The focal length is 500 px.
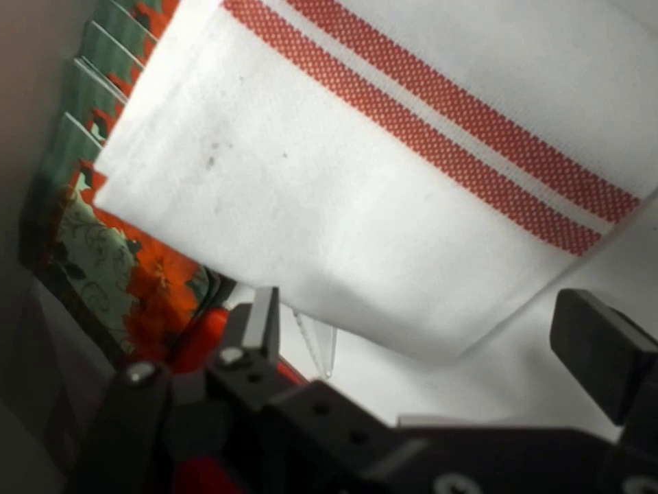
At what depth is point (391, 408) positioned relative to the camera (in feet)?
0.751

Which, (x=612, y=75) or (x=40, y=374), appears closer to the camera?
(x=612, y=75)

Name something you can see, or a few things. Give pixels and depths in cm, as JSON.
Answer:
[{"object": "towel", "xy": [373, 158], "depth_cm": 16.3}]

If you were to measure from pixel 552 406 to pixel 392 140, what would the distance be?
0.118 m

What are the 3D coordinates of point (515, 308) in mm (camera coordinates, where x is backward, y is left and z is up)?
(-178, -65, -22)

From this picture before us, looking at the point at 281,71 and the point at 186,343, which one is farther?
the point at 186,343

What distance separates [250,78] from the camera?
0.155 meters

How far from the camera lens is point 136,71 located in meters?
0.225

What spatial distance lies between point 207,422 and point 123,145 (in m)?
0.092

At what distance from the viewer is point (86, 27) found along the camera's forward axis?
0.748 feet

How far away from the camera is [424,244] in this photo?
6.72 inches

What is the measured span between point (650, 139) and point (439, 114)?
6.0 cm

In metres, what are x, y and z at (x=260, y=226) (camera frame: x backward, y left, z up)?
(-0.167, 0.023, 0.007)

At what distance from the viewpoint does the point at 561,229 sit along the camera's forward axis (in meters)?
0.160

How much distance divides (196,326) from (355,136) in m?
0.142

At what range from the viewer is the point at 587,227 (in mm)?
157

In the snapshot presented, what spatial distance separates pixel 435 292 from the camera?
0.586ft

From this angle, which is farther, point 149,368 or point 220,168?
point 220,168
